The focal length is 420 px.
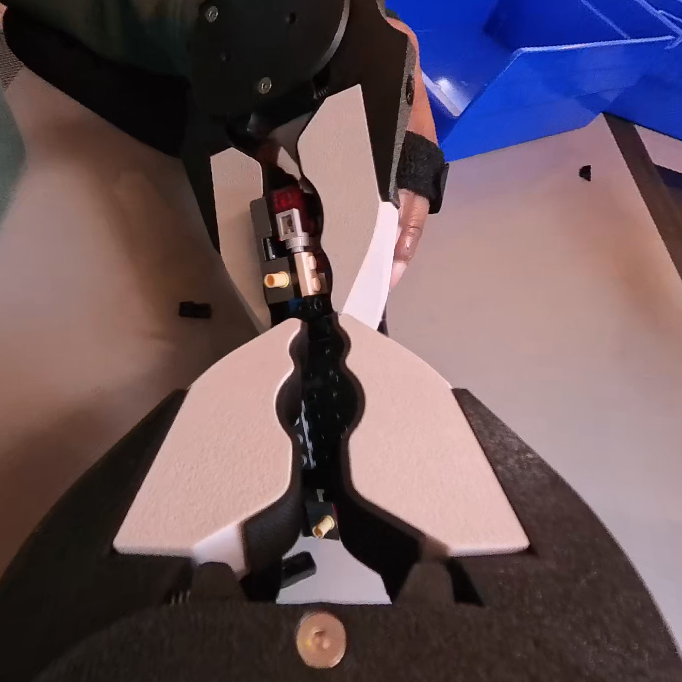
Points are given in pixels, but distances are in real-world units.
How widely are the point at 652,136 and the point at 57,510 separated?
0.712 meters

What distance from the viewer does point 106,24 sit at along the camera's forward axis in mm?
254

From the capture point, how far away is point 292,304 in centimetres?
15.3

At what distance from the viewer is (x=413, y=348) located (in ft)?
0.864

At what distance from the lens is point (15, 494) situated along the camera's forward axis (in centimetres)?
16.1

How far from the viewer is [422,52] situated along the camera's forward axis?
46.6cm

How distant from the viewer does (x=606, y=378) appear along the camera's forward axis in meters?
0.306

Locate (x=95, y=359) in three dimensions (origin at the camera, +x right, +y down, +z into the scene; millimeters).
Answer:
(-120, 9, 196)

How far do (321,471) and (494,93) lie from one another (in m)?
0.298

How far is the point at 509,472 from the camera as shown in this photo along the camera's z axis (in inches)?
3.02

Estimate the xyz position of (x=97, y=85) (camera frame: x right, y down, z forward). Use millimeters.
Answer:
(-161, -168, 269)

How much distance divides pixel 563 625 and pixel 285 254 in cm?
13.4

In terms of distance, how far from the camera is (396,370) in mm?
103

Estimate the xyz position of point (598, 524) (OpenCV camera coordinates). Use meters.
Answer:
(0.041, 0.030, 0.068)

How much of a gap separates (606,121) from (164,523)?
64.8cm

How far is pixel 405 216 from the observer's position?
0.172 m
